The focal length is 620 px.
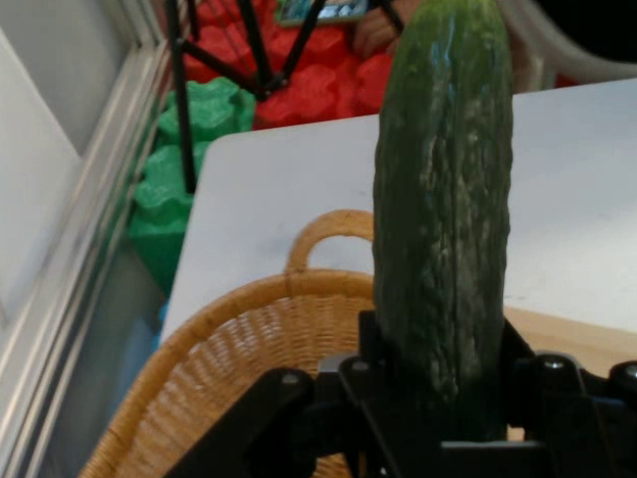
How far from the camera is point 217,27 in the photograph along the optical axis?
3.304 feet

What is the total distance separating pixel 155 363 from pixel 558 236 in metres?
0.38

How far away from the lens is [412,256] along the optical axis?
143mm

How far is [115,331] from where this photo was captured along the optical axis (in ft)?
2.80

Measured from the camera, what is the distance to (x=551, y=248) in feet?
1.88

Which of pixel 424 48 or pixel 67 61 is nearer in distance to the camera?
pixel 424 48

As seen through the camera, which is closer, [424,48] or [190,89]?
[424,48]

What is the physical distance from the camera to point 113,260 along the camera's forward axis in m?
0.79

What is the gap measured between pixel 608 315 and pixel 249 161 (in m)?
0.42

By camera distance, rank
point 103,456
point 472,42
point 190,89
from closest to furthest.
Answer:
point 472,42
point 103,456
point 190,89

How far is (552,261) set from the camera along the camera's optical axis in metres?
0.56

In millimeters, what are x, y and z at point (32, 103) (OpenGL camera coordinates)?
(-342, 162, -744)

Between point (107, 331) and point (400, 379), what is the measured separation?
75.1 centimetres

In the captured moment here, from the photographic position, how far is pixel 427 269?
0.465ft

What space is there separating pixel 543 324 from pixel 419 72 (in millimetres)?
417

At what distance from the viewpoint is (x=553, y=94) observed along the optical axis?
2.337ft

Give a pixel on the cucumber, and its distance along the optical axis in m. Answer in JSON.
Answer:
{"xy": [446, 196], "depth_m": 0.138}

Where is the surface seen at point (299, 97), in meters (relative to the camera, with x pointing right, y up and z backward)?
(-0.027, 0.201, -0.875)
